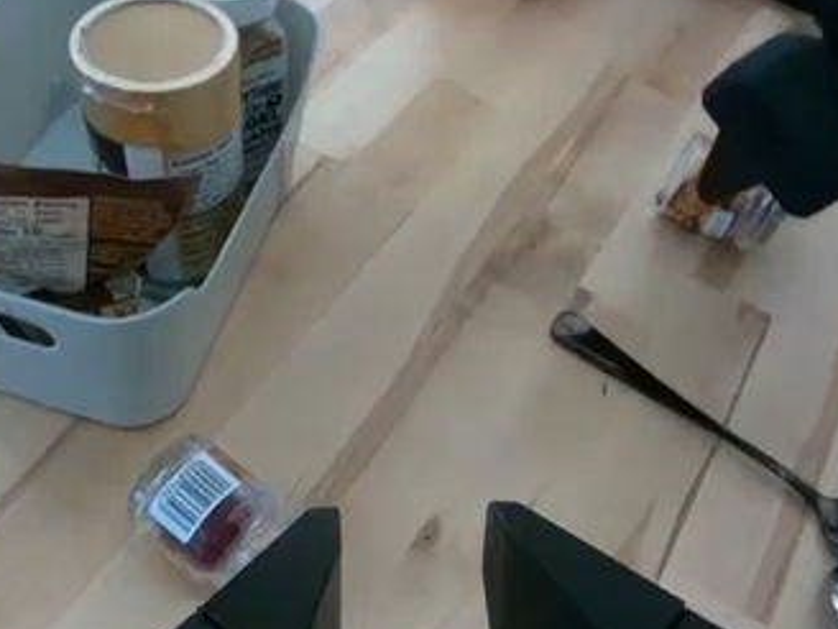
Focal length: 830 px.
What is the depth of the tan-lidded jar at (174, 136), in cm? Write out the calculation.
Physical size ≈ 5.2 cm
Opposite edges: (93, 143), (238, 132)
Apparent size = sqrt((238 - 93)^2 + (143 - 132)^2) = 145 px
Distance from the camera = focal length * physical size / apparent size = 830 * 5.2 / 145 = 29.8 cm
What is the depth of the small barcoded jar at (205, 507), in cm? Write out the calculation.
Physical size ≈ 3.7 cm
Opposite edges: (167, 550), (241, 468)
Apparent size = sqrt((241 - 167)^2 + (550 - 468)^2) = 110 px
Distance from the camera = focal length * physical size / apparent size = 830 * 3.7 / 110 = 27.9 cm
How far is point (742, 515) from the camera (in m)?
0.339
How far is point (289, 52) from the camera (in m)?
0.362
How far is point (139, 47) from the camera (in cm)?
28.4
